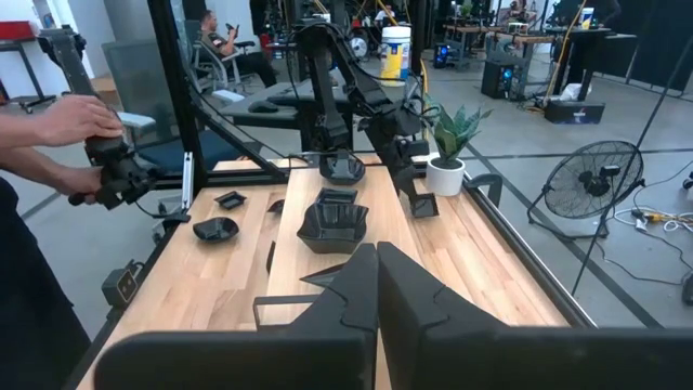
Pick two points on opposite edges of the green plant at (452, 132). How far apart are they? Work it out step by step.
True span ≈ 15.1 cm
Opposite edges: (445, 168), (458, 109)
Span in pixels = √((458 - 445)² + (168 - 109)²) = 60 px
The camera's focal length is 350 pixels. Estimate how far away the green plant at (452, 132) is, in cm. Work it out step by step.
Distance = focal length × true span / span in pixels = 350 × 15.1 / 60 = 88.1 cm
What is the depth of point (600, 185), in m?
2.032
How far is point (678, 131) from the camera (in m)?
3.709
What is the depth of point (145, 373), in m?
0.036
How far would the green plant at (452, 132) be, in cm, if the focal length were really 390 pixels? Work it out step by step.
Distance = focal length × true span / span in pixels = 390 × 15.1 / 60 = 98.2 cm
